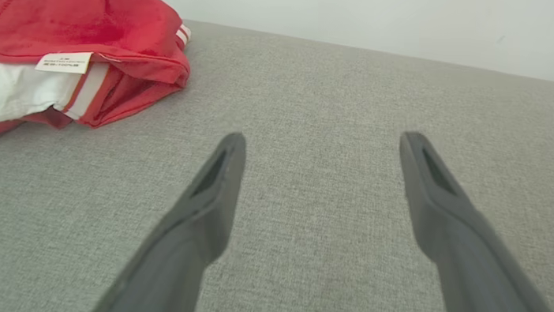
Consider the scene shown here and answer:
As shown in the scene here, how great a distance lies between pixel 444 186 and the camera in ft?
0.28

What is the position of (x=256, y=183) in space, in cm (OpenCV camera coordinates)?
(-1.3, 1.8, 26.2)

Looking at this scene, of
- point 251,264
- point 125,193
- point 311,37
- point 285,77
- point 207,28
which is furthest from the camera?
point 311,37

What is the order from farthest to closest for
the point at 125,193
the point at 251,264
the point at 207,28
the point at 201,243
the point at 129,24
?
the point at 207,28
the point at 129,24
the point at 125,193
the point at 251,264
the point at 201,243

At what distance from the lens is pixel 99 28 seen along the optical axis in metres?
0.30

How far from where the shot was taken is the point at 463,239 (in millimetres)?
73

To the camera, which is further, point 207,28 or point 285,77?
point 207,28

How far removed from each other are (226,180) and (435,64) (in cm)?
40.2

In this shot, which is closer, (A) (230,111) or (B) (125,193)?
(B) (125,193)

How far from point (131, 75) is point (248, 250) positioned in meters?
0.16

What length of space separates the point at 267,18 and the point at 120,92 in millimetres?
381

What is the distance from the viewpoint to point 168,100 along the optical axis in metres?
0.34

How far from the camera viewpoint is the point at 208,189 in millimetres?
91

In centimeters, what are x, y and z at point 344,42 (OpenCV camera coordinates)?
(11.3, -19.0, 62.4)

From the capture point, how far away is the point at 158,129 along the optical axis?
0.30 meters

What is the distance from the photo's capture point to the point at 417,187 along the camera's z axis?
90 mm

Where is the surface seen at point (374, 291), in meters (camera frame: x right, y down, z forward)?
(0.054, 0.074, 0.209)

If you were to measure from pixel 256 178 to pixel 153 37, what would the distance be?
0.475 feet

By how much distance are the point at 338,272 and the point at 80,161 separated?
7.48 inches

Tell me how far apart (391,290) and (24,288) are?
0.20 metres

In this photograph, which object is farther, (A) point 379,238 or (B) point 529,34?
(B) point 529,34

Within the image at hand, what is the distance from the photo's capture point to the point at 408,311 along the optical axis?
201 mm

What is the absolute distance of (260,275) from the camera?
0.712 ft
